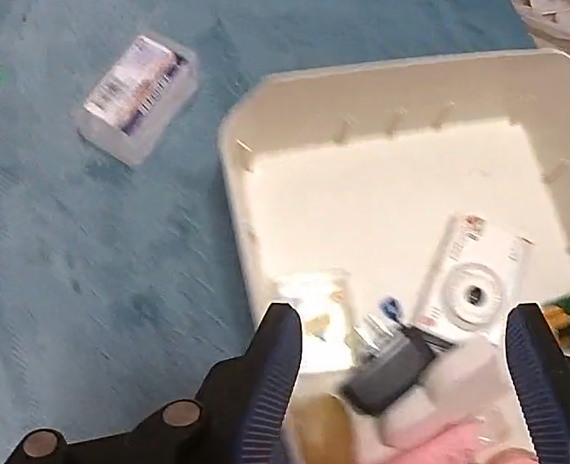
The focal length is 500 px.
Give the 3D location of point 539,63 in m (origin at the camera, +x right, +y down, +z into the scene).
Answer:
(0.168, -0.113, 0.291)

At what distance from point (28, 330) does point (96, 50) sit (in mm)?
219

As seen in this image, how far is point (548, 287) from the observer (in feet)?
1.057

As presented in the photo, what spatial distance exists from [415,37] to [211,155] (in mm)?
196

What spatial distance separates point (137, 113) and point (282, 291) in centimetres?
15.1

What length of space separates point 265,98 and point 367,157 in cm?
10.0

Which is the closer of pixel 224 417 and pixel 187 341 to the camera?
pixel 224 417

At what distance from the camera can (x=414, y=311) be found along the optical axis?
1.038 feet

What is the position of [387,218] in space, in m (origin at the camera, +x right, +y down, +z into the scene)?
(0.070, -0.009, 0.336)

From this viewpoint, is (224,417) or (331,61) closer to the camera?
(224,417)

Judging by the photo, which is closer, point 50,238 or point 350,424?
point 350,424

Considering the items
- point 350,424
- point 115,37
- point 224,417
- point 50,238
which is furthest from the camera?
point 115,37

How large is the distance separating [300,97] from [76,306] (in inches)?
7.86

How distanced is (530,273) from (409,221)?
0.097 m

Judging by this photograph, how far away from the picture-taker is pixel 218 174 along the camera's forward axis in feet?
1.127

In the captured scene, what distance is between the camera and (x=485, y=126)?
359 mm

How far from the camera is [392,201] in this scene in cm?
33.9

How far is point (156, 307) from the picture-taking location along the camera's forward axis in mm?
316

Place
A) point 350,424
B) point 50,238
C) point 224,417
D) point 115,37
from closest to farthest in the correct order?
point 224,417
point 350,424
point 50,238
point 115,37

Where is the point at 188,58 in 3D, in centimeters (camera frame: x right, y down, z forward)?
(-7.1, -11.8, 33.1)

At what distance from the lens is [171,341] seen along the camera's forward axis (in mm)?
311

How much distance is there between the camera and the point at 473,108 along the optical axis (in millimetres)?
339

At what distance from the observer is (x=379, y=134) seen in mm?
349
